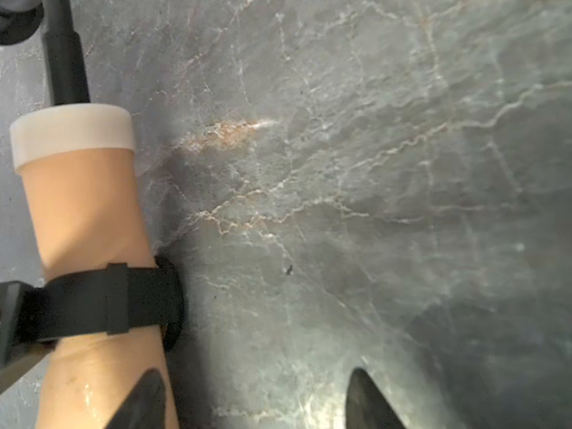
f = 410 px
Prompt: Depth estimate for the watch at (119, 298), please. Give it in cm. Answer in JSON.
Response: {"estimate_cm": 14.2}

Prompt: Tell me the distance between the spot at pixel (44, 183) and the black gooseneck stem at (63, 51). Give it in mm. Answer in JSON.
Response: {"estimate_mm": 55}

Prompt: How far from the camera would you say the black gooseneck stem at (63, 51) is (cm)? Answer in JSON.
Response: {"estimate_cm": 15.7}

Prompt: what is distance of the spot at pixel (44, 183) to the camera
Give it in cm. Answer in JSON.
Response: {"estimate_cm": 14.3}

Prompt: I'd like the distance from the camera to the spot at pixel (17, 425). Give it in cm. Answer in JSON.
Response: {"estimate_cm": 28.1}

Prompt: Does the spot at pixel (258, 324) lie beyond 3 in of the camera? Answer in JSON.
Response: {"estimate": true}

